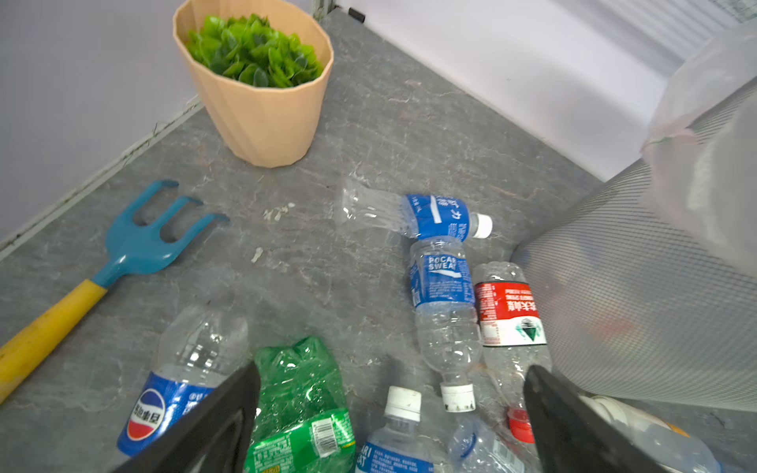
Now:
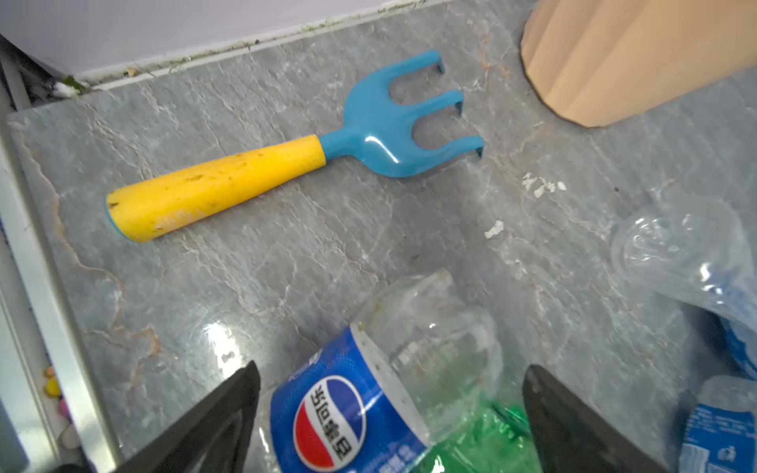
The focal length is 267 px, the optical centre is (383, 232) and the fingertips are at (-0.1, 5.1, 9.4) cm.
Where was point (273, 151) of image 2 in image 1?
[56, 307]
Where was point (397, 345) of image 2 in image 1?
[179, 351]
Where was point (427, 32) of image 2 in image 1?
[154, 166]
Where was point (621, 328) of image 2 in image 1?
[361, 258]
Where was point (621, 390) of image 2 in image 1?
[374, 289]
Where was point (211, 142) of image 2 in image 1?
[6, 330]
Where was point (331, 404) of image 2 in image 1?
[144, 405]
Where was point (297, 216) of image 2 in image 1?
[106, 332]
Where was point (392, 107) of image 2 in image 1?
[141, 229]
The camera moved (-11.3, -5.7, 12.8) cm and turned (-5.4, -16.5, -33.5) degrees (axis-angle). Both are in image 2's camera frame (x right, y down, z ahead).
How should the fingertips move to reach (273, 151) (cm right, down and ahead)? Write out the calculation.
In image 1: (56, 307)
Lens distortion: small
Without the rotation = (56, 307) rotated by (5.4, 16.5, 33.5) degrees = (213, 139)
Parallax in x = 213 - 273 = -60 px
Pixels from centre = 213 - 383 = -170 px
Depth = (focal length * move right - pixels from centre * move ahead) / parallax = (267 * (-11.3) - (-170) * 12.8) / (-60) = (-3017.1 - (-2176)) / (-60) = -841.1 / (-60) = 14.0 cm
Right of the camera ≈ -5.8 cm
Down from the camera ≈ -4.0 cm
Offset = (right, down, depth) - fingertips = (-5.8, -4.0, 14.0) - (-0.1, 5.1, 9.4) = (-5.7, -9.1, 4.6) cm
Between the fingers? no
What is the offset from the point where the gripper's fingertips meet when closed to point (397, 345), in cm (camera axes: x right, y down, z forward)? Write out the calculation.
In image 1: (179, 351)
Lens distortion: small
Without the rotation = (179, 351) rotated by (5.4, 16.5, 33.5) degrees = (262, 219)
Parallax in x = 262 - 397 = -135 px
Pixels from centre = 262 - 383 = -121 px
Depth = (focal length * move right - pixels from centre * move ahead) / parallax = (267 * (-11.3) - (-121) * 12.8) / (-135) = (-3017.1 - (-1548.8)) / (-135) = -1468.3 / (-135) = 10.9 cm
Right of the camera ≈ 0.6 cm
Down from the camera ≈ 4.3 cm
Offset = (right, down, depth) - fingertips = (0.6, 4.3, 10.9) - (-0.1, 5.1, 9.4) = (0.7, -0.8, 1.5) cm
Between the fingers? no
